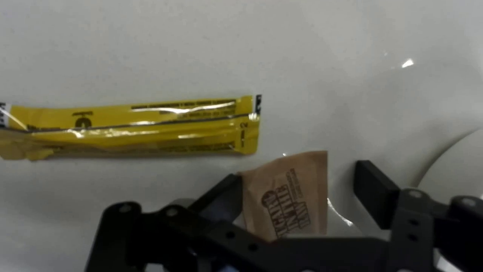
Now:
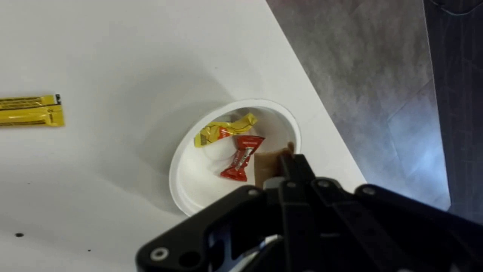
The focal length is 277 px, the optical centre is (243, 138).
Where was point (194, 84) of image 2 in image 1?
[463, 81]
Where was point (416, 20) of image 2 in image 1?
out of view
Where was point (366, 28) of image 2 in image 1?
out of view
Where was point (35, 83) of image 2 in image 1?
[230, 75]
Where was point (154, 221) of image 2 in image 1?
out of view
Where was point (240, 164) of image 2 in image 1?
out of view
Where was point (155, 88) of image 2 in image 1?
[404, 87]
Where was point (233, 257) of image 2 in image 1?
on the gripper
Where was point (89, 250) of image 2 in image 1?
out of view
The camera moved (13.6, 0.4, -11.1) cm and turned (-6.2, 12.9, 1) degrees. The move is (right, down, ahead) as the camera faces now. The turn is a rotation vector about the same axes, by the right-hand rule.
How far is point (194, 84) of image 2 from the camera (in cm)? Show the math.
In image 1: (463, 81)
Lens distortion: small
With the camera's turn undone = (463, 81) rotated by (6.2, -12.9, -1) degrees = (379, 56)
Parallax in x = 379 − 194 = 185 px
Pixels from centre = 379 − 243 = 136 px
Depth = (focal length × move right − pixels from centre × move ahead) ÷ parallax = (277 × 13.6 − 136 × (-11.1)) ÷ 185 = (3767.2 − (-1509.6)) ÷ 185 = 5276.8 ÷ 185 = 28.5 cm
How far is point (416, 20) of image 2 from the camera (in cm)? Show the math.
In image 1: out of view, so can't triangulate
Estimated depth ≈ 164.5 cm
